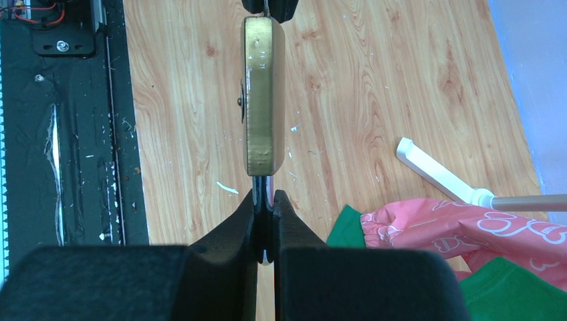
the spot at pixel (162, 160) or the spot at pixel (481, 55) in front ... The spot at pixel (162, 160).
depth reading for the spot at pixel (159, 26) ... 0.422 metres.
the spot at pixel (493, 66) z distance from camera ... 0.578 metres.
